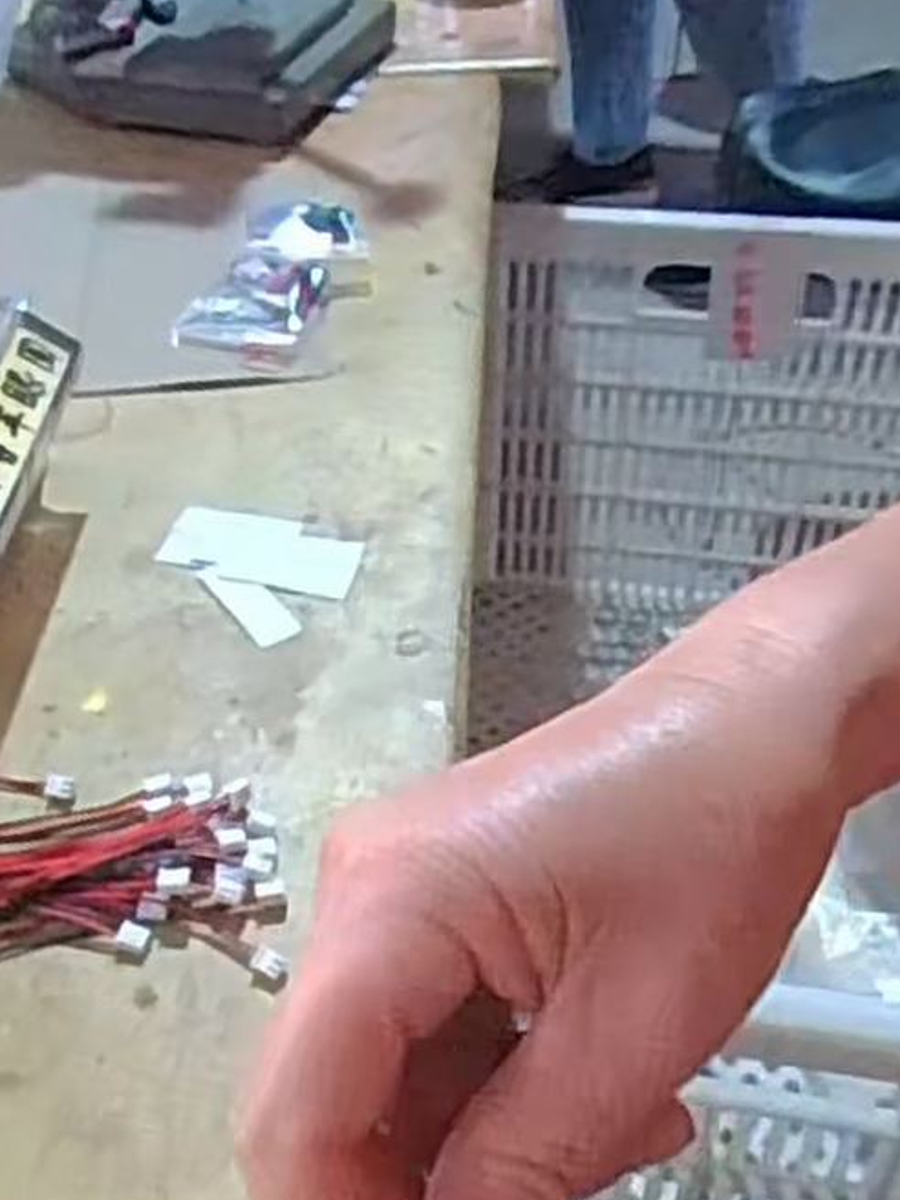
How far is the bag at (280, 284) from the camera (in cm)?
64.9
